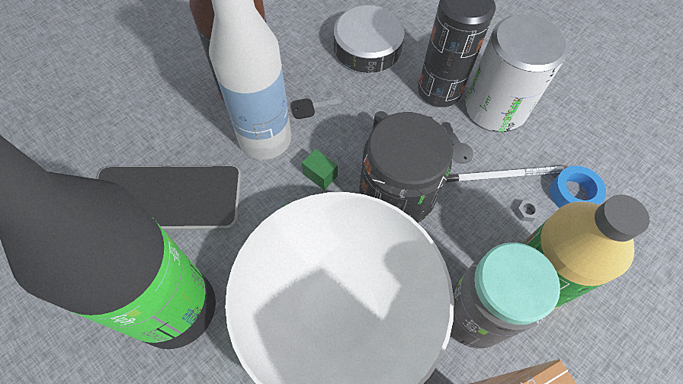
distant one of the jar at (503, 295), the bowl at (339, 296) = the bowl
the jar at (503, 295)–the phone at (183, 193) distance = 12.8 inches
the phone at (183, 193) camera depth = 18.9 inches
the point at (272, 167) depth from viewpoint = 19.9 inches
